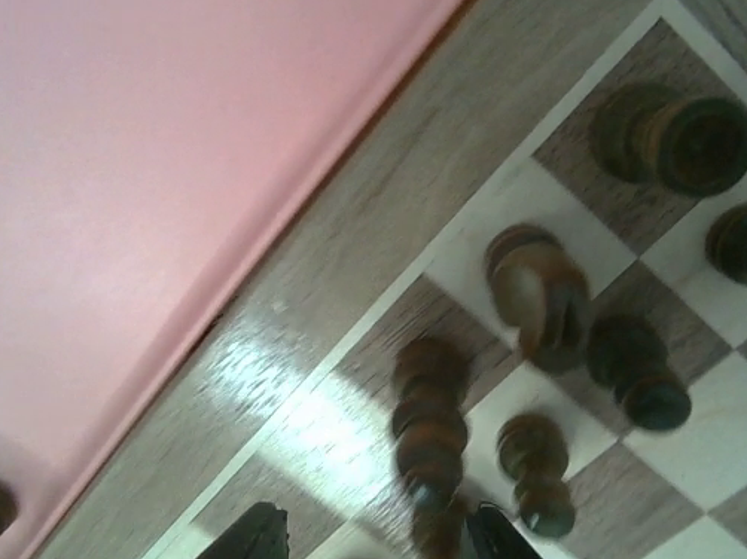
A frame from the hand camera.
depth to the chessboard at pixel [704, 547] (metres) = 0.140
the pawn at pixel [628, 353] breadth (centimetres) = 1.1
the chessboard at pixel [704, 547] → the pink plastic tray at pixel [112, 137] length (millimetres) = 174
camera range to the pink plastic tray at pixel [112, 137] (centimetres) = 13.7
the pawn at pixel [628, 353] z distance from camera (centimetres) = 11.0
